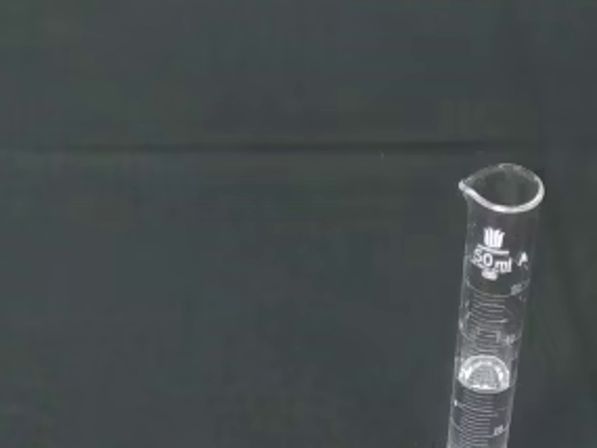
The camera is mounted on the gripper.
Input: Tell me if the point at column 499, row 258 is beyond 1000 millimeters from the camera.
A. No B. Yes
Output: A.
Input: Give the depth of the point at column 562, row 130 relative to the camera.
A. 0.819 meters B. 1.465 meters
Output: A.
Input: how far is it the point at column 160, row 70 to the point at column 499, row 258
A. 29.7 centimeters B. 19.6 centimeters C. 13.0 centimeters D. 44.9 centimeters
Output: D.
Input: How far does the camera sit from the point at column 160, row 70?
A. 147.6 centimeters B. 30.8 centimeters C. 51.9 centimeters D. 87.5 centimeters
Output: D.
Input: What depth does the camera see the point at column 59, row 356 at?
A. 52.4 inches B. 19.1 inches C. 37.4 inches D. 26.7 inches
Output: D.
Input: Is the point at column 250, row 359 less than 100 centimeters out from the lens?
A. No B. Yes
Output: B.
